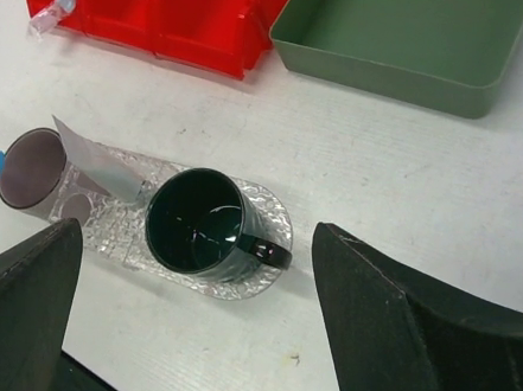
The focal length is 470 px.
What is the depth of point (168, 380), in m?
0.428
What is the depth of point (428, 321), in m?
0.073
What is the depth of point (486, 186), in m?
0.379
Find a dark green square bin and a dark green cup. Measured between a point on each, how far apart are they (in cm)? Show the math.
Dark green square bin: pixel (410, 5), depth: about 46.3 cm
Dark green cup: pixel (204, 230), depth: about 45.2 cm
Difference across the image: about 30.4 cm
Depth difference = 46.3 - 45.2 = 1.1 cm
Distance = sqrt(difference across the image^2 + depth difference^2) = sqrt(30.4^2 + 1.1^2) = 30.4 cm
